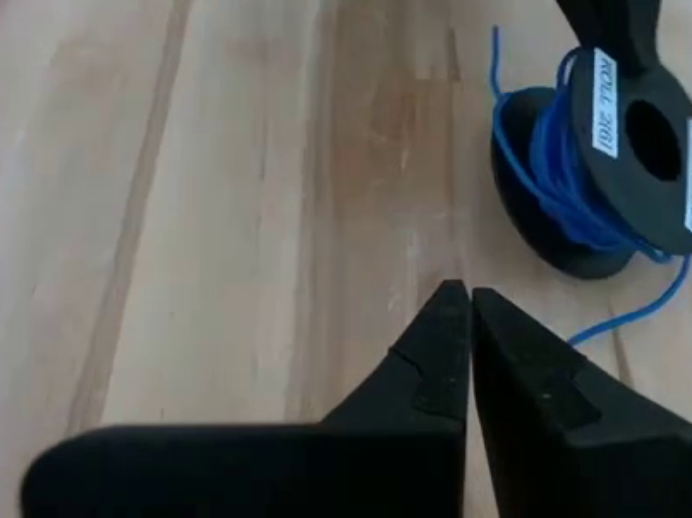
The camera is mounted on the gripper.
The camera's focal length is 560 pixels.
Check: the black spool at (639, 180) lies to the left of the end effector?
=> No.
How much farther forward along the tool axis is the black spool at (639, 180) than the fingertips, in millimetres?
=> About 59 mm.
